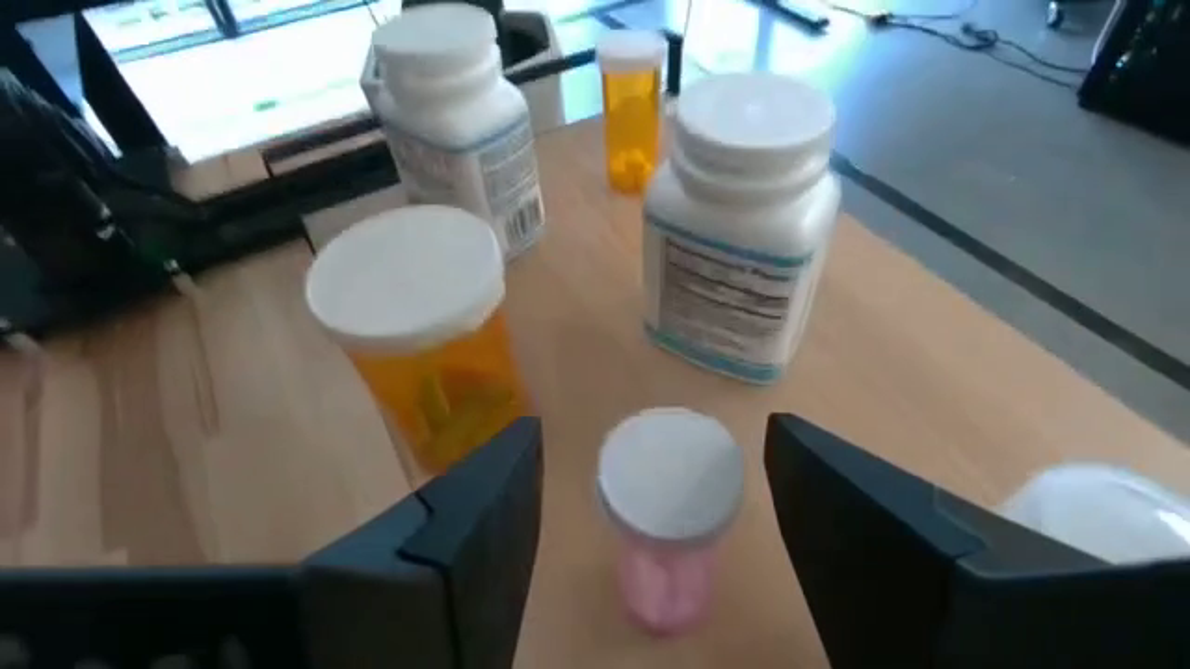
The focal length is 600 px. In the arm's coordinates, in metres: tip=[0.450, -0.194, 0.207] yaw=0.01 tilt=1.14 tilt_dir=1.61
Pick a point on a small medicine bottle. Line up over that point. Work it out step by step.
Small medicine bottle: at (664, 511)
Where the gripper would land: (665, 442)
Error right in the picture ≈ -0.001 m
Error up in the picture ≈ -0.014 m
Picture right, in the arm's axes = (cos(yaw), sin(yaw)) = (cos(0.01), sin(0.01)) = (1.000, 0.010)
Picture up, in the arm's axes = (-sin(yaw), cos(yaw)) = (-0.010, 1.000)
Move = error right × picture right + error up × picture up = -0.001 × (1.000, 0.010) + (-0.014) × (-0.010, 1.000) = (-0.001, -0.014) m
Target = tip + move = (0.450, -0.194) + (-0.001, -0.014) = (0.449, -0.208) m
Distance to move = √((-0.001)² + (-0.014)²) = 0.014 m
Lined up to begin with (within 0.02 m)? 0.014 < 0.02, so yes
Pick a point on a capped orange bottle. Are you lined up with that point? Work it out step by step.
Capped orange bottle: at (426, 344)
Where the gripper would land: (665, 442)
Error right in the picture ≈ -0.050 m
Error up in the picture ≈ 0.025 m
Picture right, in the arm's axes = (cos(yaw), sin(yaw)) = (cos(0.01), sin(0.01)) = (1.000, 0.010)
Picture up, in the arm's axes = (-sin(yaw), cos(yaw)) = (-0.010, 1.000)
Move = error right × picture right + error up × picture up = -0.050 × (1.000, 0.010) + 0.025 × (-0.010, 1.000) = (-0.050, 0.025) m
Target = tip + move = (0.450, -0.194) + (-0.050, 0.025) = (0.400, -0.169) m
Distance to move = √((-0.050)² + 0.025²) = 0.056 m
Lined up (within 0.02 m)? 0.056 ≥ 0.02, so no
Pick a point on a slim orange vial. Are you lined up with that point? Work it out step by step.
Slim orange vial: at (633, 112)
Where the gripper would land: (665, 442)
Error right in the picture ≈ -0.002 m
Error up in the picture ≈ 0.167 m
Picture right, in the arm's axes = (cos(yaw), sin(yaw)) = (cos(0.01), sin(0.01)) = (1.000, 0.010)
Picture up, in the arm's axes = (-sin(yaw), cos(yaw)) = (-0.010, 1.000)
Move = error right × picture right + error up × picture up = -0.002 × (1.000, 0.010) + 0.167 × (-0.010, 1.000) = (-0.004, 0.167) m
Target = tip + move = (0.450, -0.194) + (-0.004, 0.167) = (0.446, -0.027) m
Distance to move = √((-0.004)² + 0.167²) = 0.167 m
Lined up (within 0.02 m)? 0.167 ≥ 0.02, so no
